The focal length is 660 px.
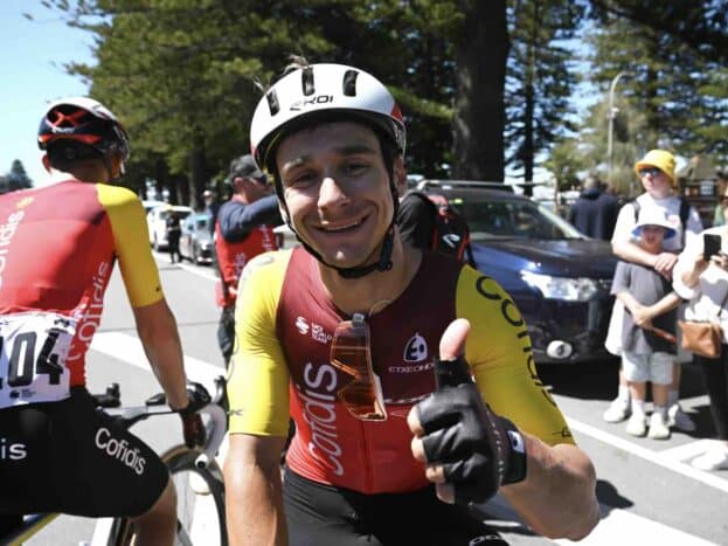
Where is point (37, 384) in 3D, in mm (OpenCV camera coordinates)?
(-1030, 351, 2100)

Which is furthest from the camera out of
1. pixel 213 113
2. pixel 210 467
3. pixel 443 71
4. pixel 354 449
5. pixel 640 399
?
pixel 443 71

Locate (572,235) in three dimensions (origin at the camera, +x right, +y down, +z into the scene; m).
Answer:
(2.47, -0.44, 7.83)

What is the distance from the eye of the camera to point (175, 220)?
20.5 metres

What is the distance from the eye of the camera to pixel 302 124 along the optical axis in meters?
1.94

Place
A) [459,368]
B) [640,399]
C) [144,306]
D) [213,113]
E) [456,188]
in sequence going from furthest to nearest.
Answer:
[213,113] > [456,188] > [640,399] > [144,306] > [459,368]

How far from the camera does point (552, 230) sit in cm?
786

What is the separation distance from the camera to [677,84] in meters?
45.7

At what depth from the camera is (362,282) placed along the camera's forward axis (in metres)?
2.05

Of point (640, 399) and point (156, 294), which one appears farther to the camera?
point (640, 399)

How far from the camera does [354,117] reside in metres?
1.94

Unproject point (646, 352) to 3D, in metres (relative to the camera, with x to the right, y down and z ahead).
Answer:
(2.37, 0.66, 5.52)

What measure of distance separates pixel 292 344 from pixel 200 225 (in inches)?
734

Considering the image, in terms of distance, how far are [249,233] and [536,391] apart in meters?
3.43

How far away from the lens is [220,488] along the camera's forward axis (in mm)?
3248

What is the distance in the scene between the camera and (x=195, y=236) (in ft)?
63.8

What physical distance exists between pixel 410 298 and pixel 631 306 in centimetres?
412

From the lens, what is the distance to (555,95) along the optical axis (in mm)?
48264

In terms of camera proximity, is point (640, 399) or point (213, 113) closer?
point (640, 399)

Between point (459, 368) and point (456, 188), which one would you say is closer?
point (459, 368)

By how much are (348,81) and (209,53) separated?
827 inches

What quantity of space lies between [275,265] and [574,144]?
57.0 meters

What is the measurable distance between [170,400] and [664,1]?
1557 centimetres
